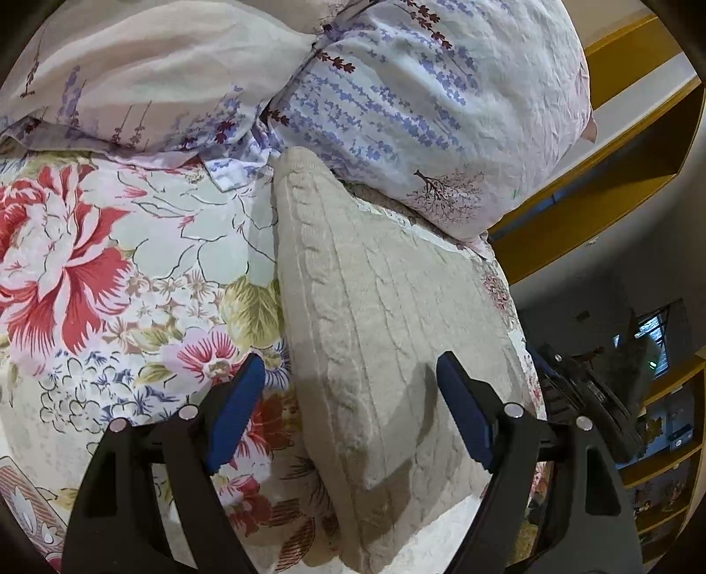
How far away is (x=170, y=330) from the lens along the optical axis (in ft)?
0.351

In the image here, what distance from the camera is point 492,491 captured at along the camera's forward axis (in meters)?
0.045

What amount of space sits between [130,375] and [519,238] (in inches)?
71.75

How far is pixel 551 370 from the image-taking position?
0.207 meters

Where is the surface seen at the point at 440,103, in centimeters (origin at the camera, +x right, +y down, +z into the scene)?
(7.8, -16.2, 19.0)

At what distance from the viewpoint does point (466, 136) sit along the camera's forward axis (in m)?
0.223

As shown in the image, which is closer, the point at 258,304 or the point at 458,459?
the point at 458,459

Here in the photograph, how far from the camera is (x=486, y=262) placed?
50.6 centimetres

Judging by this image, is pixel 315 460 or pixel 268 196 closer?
pixel 315 460

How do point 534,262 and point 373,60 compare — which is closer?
point 373,60

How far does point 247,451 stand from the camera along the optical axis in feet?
0.350

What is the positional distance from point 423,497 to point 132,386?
0.134 m

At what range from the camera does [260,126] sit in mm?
184

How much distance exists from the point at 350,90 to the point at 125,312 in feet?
0.698

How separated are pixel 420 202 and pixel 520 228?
1.521 meters

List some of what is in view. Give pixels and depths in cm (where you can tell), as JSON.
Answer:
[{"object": "beige cable-knit garment", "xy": [388, 335]}, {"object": "bed sheet", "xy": [110, 282]}, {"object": "pillow", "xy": [419, 102], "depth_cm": 18.9}]

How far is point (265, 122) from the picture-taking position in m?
0.192

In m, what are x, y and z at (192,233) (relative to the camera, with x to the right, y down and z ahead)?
(-0.091, -0.032, 0.135)
